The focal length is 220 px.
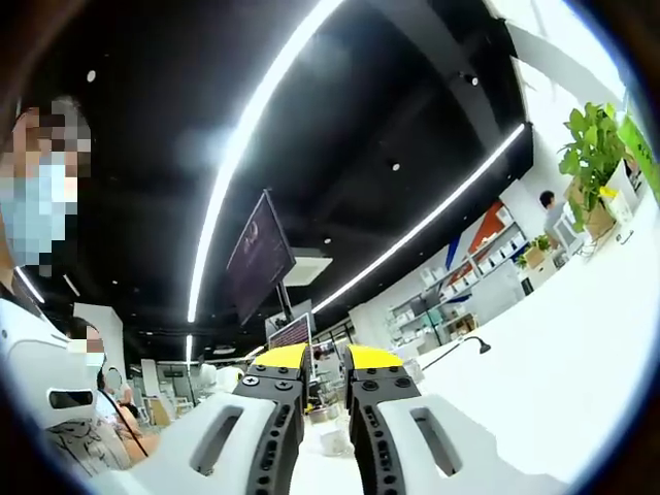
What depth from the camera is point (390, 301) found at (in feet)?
17.129

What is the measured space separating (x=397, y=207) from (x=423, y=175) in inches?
26.36

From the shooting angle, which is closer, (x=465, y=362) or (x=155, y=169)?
(x=465, y=362)

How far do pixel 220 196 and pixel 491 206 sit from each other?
533.0 centimetres

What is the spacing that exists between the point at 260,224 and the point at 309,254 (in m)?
2.491

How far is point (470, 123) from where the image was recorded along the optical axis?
221.6 cm

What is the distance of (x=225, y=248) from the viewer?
2.812m

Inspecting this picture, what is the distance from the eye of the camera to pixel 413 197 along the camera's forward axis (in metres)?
3.191

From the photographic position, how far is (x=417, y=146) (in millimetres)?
2415

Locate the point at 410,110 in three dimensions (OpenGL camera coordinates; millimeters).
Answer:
(939, 1531, -1979)

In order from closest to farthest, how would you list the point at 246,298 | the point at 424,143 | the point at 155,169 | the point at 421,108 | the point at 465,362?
the point at 465,362
the point at 246,298
the point at 155,169
the point at 421,108
the point at 424,143

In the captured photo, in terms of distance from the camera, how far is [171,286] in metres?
2.966

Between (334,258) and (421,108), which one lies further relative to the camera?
(334,258)

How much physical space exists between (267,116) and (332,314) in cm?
466.1

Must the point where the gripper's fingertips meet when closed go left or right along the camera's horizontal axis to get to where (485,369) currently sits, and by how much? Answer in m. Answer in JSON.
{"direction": "right", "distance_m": 0.306}

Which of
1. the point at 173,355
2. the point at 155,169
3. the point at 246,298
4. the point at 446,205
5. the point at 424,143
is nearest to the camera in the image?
the point at 246,298

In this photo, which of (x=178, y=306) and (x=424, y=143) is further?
(x=178, y=306)

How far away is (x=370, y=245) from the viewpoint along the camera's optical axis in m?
3.899

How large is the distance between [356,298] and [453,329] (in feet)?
8.391

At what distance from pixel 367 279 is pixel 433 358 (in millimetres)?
4181

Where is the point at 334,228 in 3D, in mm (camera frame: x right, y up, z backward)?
(103, 269, -3233)

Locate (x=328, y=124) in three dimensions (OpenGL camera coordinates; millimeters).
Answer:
(7, 1216, -1924)

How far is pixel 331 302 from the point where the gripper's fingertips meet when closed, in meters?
5.065

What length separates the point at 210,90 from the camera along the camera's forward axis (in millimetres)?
1274

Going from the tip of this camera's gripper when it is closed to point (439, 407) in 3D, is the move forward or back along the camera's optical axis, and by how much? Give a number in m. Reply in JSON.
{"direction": "back", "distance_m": 0.078}

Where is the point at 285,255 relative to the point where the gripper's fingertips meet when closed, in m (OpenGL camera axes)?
(-0.155, 0.026, -0.600)

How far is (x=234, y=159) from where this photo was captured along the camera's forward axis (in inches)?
62.98
